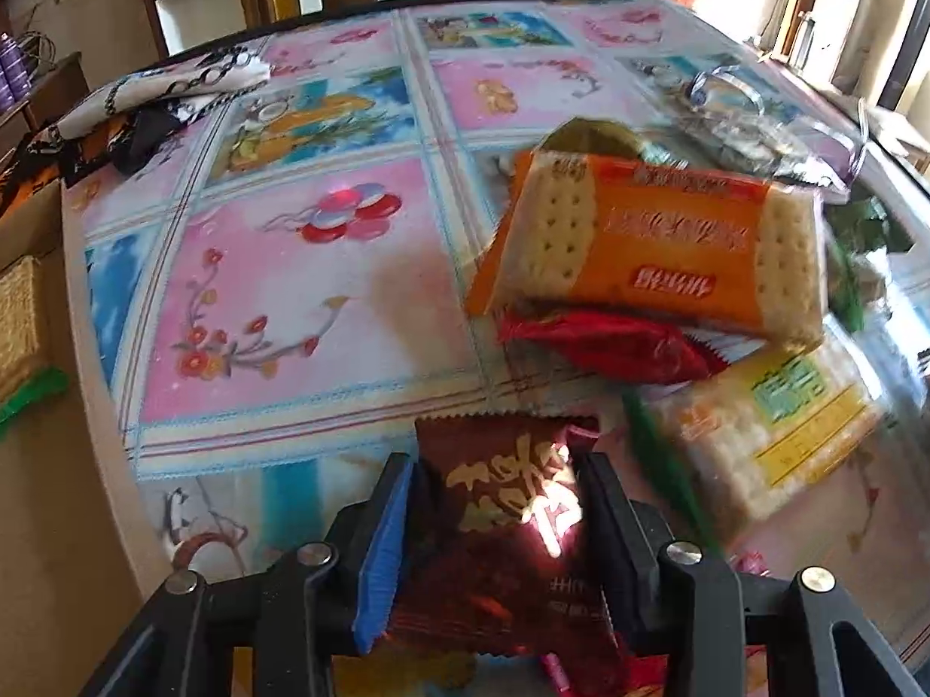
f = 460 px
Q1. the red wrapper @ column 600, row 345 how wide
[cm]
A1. 2.0 cm

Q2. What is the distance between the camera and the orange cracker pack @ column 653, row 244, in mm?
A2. 139 mm

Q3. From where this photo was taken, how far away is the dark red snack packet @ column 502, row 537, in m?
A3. 0.095 m

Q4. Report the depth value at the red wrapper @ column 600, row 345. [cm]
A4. 13.3 cm

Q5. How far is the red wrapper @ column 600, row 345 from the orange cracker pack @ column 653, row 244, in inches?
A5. 1.5 in

